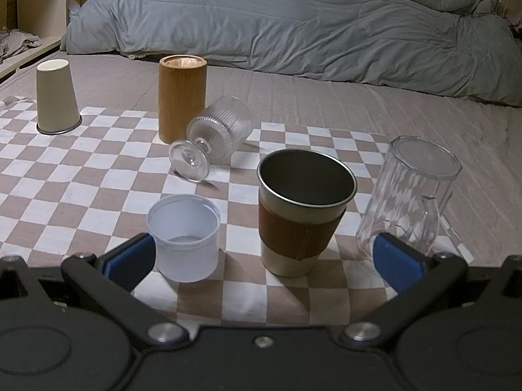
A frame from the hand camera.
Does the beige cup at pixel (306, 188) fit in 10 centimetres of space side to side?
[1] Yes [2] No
[1] Yes
